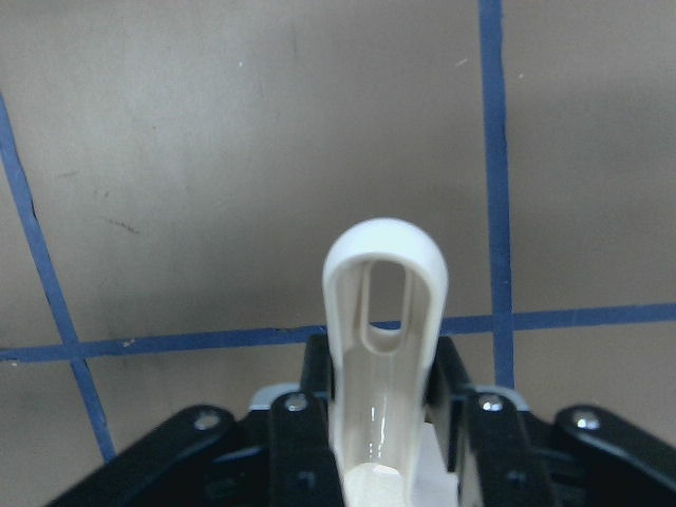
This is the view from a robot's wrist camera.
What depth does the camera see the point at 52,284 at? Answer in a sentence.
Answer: I'd estimate 267 mm.
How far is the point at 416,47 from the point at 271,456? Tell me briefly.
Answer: About 188 mm.
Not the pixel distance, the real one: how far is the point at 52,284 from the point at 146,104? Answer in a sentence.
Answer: That's roughly 114 mm.
